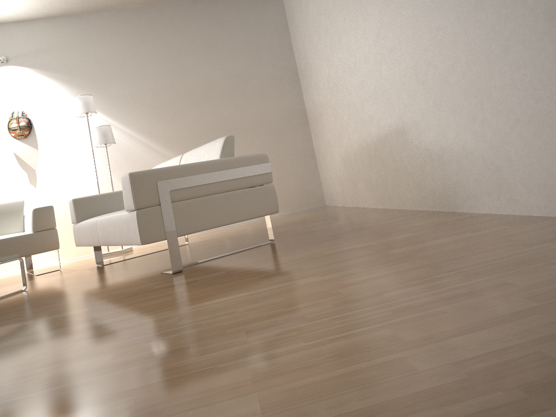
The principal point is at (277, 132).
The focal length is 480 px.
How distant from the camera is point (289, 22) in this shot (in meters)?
5.94

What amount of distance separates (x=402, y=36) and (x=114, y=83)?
147 inches

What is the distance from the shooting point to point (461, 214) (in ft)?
8.58

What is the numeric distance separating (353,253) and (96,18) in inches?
187

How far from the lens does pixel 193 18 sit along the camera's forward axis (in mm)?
5825

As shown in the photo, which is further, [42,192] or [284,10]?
[284,10]

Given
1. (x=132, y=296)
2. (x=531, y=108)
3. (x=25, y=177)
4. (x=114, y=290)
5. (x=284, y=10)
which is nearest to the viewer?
(x=531, y=108)

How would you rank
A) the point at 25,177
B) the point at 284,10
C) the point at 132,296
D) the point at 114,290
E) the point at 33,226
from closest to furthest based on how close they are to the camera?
1. the point at 132,296
2. the point at 114,290
3. the point at 33,226
4. the point at 25,177
5. the point at 284,10

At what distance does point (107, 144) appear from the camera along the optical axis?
5011mm

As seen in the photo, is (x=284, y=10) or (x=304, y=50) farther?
(x=284, y=10)

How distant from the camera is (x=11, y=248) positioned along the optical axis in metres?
3.97

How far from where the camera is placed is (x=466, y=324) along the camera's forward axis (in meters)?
0.97

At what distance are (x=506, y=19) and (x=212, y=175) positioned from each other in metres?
1.72

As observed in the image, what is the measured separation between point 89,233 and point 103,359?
236 cm

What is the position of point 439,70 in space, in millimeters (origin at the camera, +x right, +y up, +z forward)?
(902, 344, 2654)

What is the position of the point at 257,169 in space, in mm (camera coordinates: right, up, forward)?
(-130, -231, 2951)

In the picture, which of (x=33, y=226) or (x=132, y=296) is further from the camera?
(x=33, y=226)

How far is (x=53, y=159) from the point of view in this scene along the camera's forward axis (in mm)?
5362

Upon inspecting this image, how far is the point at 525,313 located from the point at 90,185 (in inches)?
202

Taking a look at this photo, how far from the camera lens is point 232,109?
5.74 meters

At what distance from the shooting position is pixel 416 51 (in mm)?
2870

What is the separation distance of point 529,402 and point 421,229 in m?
1.75

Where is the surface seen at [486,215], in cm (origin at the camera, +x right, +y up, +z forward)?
(105, -42, 239)
